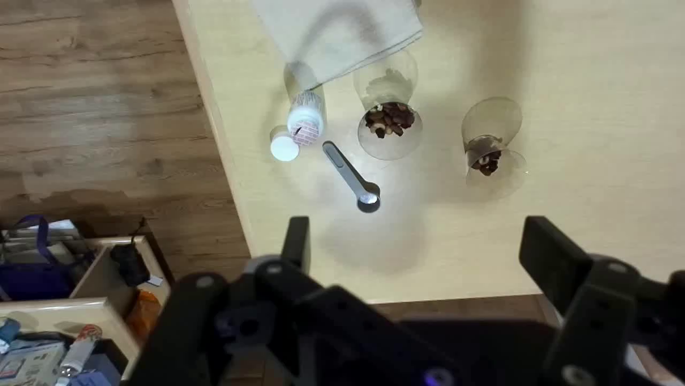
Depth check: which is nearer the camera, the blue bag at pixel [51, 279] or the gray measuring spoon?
The gray measuring spoon
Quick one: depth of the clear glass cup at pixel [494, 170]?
Roughly 24 inches
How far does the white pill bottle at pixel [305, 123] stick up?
Roughly 3 inches
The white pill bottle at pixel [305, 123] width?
Roughly 2 inches
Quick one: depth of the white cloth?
Roughly 20 inches
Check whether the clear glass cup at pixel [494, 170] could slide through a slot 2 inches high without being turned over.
Yes
